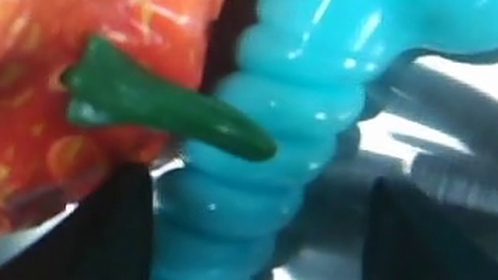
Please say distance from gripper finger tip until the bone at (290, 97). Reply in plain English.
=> Measured at the fingertips, my distance to the bone at (290, 97) is 0.026m.
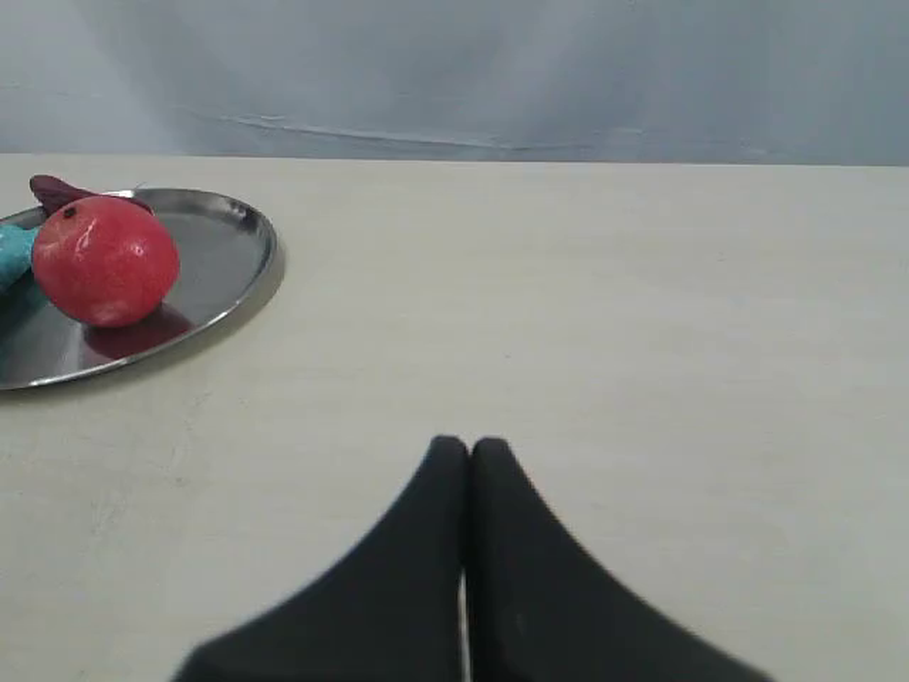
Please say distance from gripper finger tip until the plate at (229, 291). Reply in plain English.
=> Measured at the fingertips, my distance to the plate at (229, 291) is 0.404m.
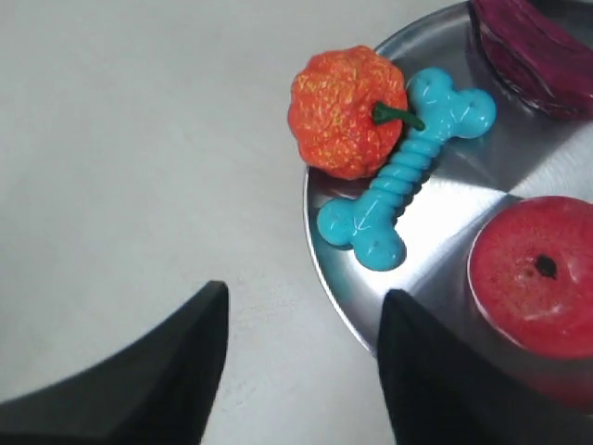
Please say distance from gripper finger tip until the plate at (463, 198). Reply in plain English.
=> Measured at the fingertips, my distance to the plate at (463, 198) is 0.199m.
